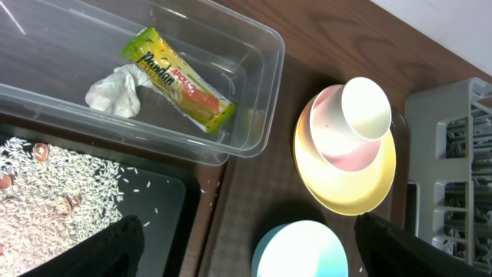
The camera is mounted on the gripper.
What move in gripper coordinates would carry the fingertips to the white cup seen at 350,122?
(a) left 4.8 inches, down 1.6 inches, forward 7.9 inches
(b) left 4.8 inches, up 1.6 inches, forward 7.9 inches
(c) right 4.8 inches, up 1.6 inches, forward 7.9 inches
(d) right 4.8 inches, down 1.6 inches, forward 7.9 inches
d
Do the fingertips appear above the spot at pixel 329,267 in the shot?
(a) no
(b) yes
b
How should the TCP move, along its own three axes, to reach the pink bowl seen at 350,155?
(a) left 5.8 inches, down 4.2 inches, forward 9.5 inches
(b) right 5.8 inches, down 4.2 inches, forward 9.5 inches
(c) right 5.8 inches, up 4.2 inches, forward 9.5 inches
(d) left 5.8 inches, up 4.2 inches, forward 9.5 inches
b
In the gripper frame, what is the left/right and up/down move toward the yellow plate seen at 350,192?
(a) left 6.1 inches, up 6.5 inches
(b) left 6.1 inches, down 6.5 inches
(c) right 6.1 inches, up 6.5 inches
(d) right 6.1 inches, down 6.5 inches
d
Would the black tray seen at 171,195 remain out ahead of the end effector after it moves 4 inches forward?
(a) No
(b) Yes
b
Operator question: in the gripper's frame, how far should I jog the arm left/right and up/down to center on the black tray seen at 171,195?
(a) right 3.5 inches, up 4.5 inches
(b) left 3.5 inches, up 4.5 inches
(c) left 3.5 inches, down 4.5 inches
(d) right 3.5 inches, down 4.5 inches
c
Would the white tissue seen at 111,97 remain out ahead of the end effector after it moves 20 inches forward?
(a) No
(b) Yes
a
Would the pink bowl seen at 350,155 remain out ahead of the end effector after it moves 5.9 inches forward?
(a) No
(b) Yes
b
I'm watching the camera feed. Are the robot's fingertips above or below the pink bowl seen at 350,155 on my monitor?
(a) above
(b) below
b
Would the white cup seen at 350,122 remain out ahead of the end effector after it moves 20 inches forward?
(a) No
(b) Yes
a
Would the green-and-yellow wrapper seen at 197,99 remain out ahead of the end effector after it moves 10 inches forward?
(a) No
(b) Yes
a
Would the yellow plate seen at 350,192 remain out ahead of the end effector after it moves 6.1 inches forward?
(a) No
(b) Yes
b
